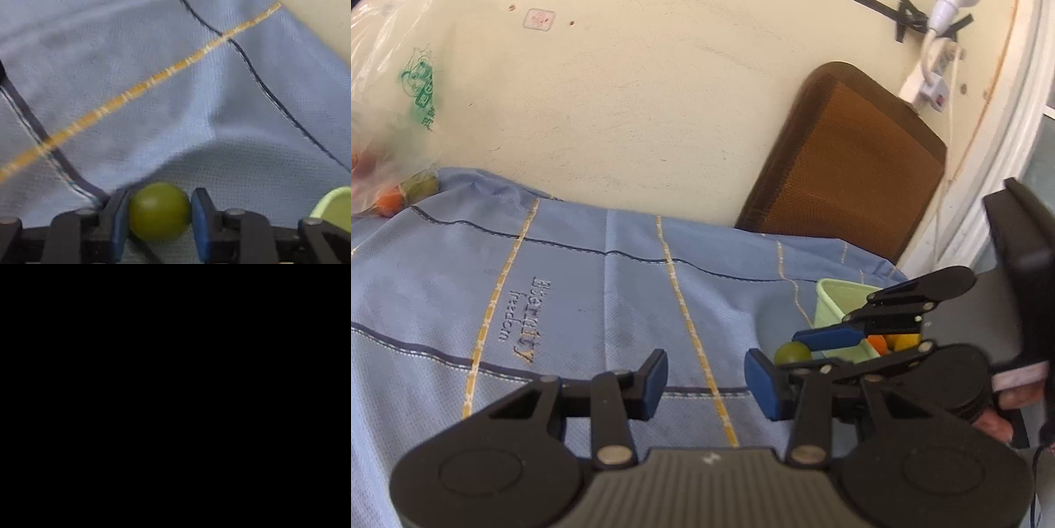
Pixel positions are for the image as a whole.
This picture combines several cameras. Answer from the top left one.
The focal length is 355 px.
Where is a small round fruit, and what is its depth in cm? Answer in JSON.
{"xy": [160, 211], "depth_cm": 13.9}
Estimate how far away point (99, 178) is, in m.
0.173
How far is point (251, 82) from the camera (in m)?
0.253
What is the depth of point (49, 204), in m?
0.157
